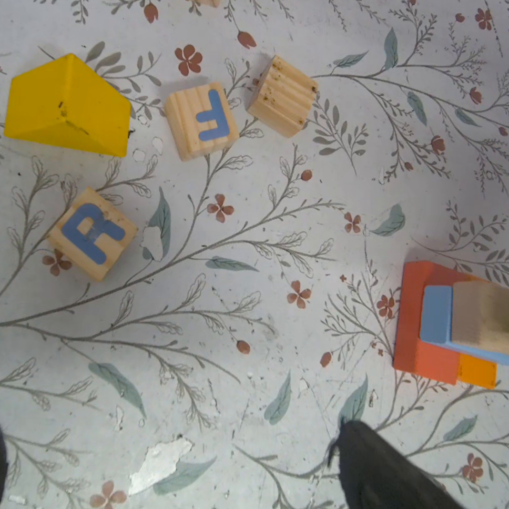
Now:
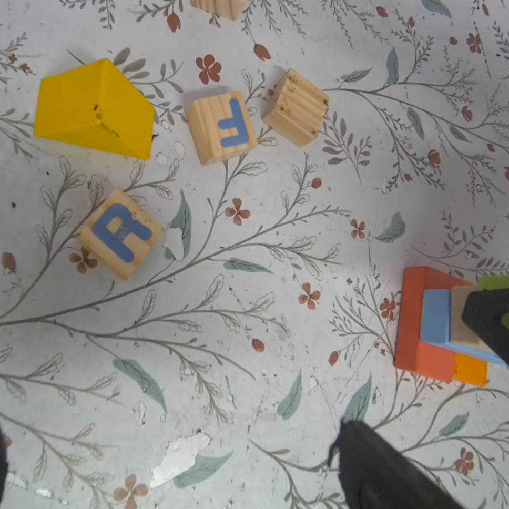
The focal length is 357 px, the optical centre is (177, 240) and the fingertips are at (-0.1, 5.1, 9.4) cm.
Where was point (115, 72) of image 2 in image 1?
[83, 68]
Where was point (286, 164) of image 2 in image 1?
[273, 157]
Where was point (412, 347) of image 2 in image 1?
[411, 347]
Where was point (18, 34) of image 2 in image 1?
out of view
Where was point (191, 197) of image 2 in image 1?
[171, 195]
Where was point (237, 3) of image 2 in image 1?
out of view
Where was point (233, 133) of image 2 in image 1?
[212, 125]
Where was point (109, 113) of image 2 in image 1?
[74, 110]
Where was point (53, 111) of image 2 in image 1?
[21, 110]
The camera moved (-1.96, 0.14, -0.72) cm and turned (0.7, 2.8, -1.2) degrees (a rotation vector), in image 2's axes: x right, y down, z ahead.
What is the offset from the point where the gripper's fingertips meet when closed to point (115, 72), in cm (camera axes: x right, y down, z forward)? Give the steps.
In image 1: (83, 68)
Lens distortion: small
Without the rotation = (83, 68) rotated by (-0.7, -2.8, 1.2) degrees = (68, 69)
Disparity in x = 68 - 115 = -47 px
Pixels from centre = 68 - 177 = -109 px
Depth = (focal length × move right - pixels from centre × move ahead) / disparity = (357 × (-1.96) - (-109) × (-0.72)) / (-47) = (-699.72 - 78.48) / (-47) = -778.2 / (-47) = 16.6 cm
Right of the camera ≈ -2.8 cm
Down from the camera ≈ -7.3 cm
From the fingertips = (right, down, depth) - fingertips = (-2.8, -7.3, 16.6) - (-0.1, 5.1, 9.4) = (-2.7, -12.4, 7.2) cm
Between the fingers? no
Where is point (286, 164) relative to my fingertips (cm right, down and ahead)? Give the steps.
In image 1: (273, 157)
Lens distortion: small
Without the rotation = (273, 157) rotated by (-0.7, -2.8, 1.2) degrees = (256, 164)
Disparity in x = 256 - 286 = -30 px
Pixels from centre = 256 - 177 = 79 px
Depth = (focal length × move right - pixels from centre × move ahead) / disparity = (357 × (-1.96) - 79 × (-0.72)) / (-30) = (-699.72 - (-56.88)) / (-30) = -642.84 / (-30) = 21.4 cm
Right of the camera ≈ 6.6 cm
Down from the camera ≈ -4.3 cm
From the fingertips = (right, down, depth) - fingertips = (6.6, -4.3, 21.4) - (-0.1, 5.1, 9.4) = (6.7, -9.4, 12.0) cm
Between the fingers? no
